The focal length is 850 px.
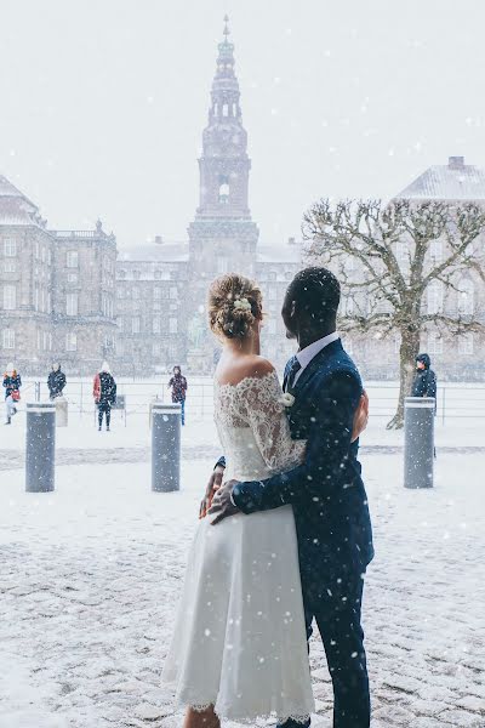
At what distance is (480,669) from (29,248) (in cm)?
7369

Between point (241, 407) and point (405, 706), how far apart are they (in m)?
1.96

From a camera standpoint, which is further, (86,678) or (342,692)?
(86,678)

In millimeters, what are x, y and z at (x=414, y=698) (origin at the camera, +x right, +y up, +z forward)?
(832, -1619, 4098)

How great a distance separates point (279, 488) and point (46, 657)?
2.47m

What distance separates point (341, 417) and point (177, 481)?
7.90 metres

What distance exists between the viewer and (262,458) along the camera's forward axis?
3.03 metres

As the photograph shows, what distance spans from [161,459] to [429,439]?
3.51 meters

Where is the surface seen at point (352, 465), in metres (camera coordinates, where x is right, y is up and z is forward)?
(0.39, -0.36, 3.00)

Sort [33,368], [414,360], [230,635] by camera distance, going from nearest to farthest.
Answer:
[230,635], [414,360], [33,368]

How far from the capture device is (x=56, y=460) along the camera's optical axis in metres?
13.6

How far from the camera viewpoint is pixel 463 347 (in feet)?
235

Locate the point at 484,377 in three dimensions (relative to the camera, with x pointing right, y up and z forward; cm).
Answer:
(1987, -115, 6944)

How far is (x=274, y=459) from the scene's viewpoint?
2.99m

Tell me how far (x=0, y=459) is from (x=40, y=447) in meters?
3.49

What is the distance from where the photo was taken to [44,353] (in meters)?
77.6

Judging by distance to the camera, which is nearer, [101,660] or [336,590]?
[336,590]

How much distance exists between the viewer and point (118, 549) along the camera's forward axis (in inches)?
289

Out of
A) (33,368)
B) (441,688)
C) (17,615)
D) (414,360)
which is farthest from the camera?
(33,368)

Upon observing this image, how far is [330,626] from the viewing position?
3.04 meters

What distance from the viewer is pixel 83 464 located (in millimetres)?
13094

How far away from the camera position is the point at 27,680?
4328 mm

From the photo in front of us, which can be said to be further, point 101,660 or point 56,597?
point 56,597
